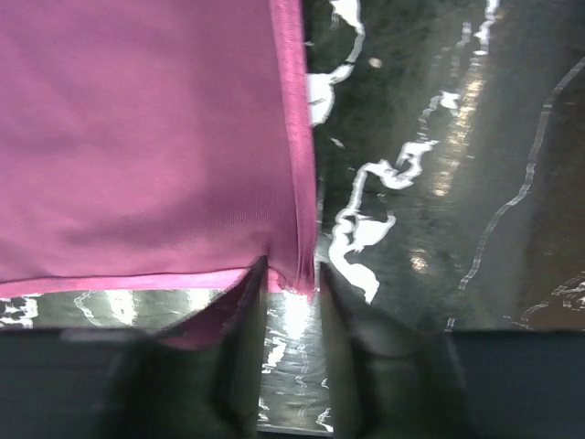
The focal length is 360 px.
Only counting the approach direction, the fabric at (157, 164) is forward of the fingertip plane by 25 millimetres.
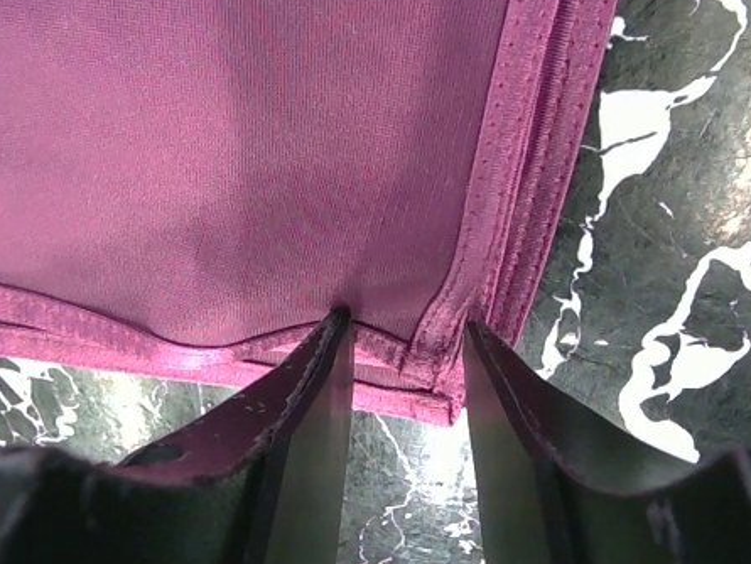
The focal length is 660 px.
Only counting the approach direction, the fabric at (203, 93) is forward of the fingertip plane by 26 millimetres.
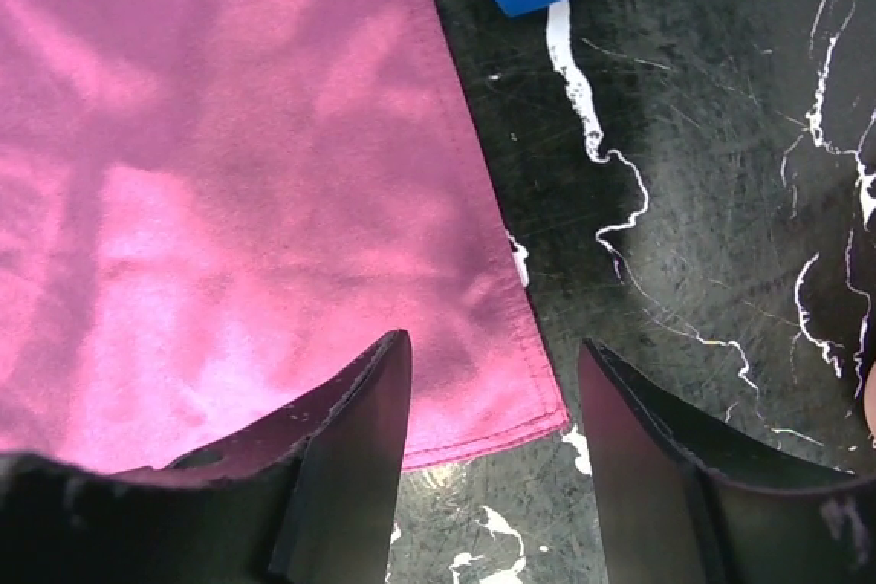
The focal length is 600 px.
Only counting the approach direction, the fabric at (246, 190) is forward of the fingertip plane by 48 millimetres.
